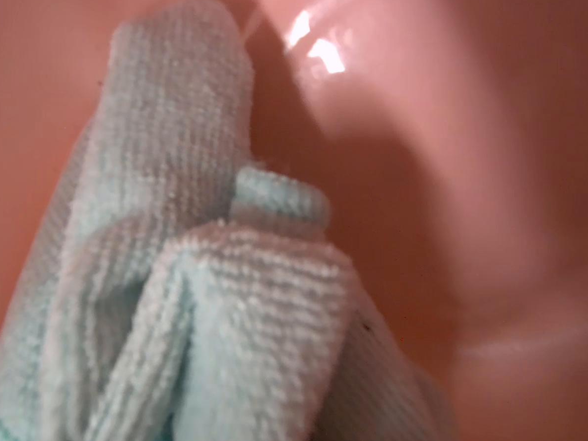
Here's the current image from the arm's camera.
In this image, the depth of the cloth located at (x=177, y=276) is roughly 5.6 centimetres.
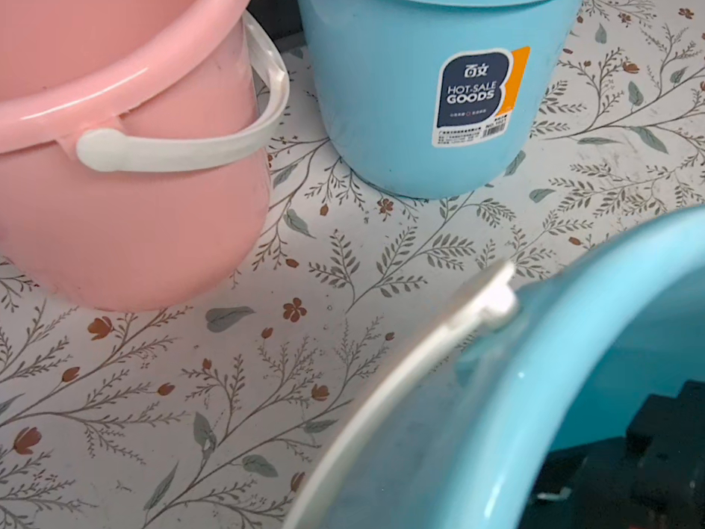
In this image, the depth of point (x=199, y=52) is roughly 21.9 centimetres.
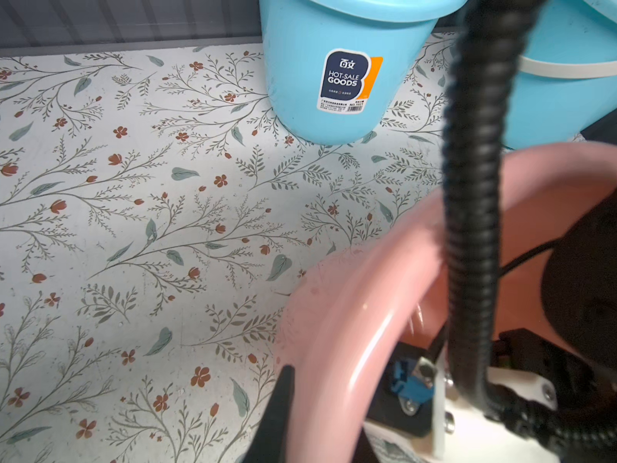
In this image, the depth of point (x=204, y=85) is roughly 37.2 centimetres.
